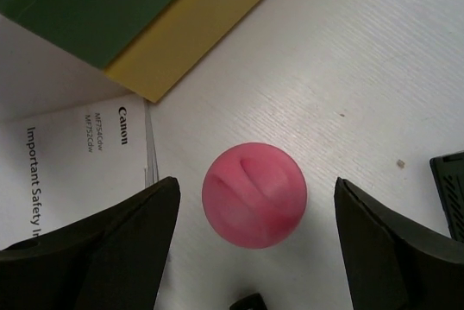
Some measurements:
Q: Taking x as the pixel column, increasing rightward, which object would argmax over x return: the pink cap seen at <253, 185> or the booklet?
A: the pink cap
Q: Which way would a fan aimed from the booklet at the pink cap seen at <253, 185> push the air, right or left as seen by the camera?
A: right
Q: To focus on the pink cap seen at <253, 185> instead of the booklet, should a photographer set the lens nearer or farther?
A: nearer
